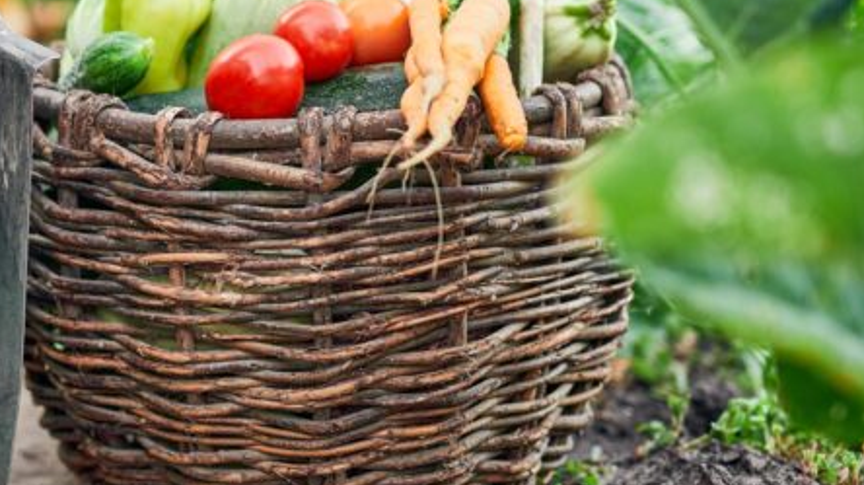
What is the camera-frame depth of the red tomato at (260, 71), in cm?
238.5
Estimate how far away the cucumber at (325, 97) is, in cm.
241.0
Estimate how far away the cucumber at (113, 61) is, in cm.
244.0
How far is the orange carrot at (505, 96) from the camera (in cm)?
234.6
